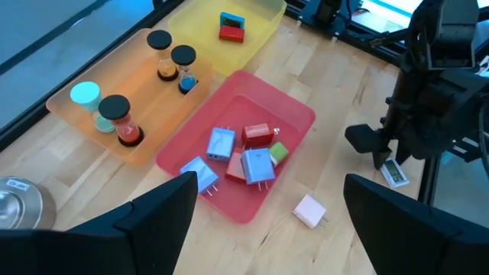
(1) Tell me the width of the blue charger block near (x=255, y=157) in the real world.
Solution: 5.0cm
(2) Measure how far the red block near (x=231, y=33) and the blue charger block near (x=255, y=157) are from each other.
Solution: 35.4cm
